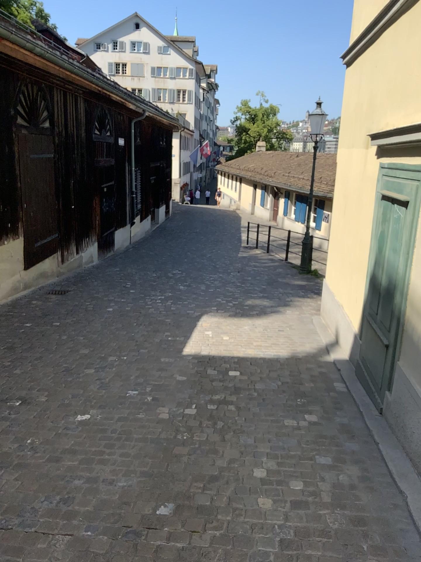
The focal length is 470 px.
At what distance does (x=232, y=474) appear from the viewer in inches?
109

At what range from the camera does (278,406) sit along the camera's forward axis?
12.4 feet

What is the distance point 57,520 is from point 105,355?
2.68 meters

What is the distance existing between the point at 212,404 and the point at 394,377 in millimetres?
1419

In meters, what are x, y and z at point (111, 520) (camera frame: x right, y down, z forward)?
(-0.50, 1.20, 2.33)

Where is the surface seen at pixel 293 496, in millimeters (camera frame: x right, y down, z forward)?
(448, 1177, 2551)

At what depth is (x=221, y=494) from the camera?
2566 millimetres

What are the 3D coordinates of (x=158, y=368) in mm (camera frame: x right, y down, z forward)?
(-528, 882, 4629)

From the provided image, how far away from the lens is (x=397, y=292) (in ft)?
11.0

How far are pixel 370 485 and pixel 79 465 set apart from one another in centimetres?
172

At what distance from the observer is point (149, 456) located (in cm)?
295

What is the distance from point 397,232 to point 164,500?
2.44m

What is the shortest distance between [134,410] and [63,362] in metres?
1.41

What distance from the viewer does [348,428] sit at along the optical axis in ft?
11.1

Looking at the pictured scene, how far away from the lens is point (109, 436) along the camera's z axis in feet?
10.5

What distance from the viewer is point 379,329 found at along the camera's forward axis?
3729mm

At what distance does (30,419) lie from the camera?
11.5 ft
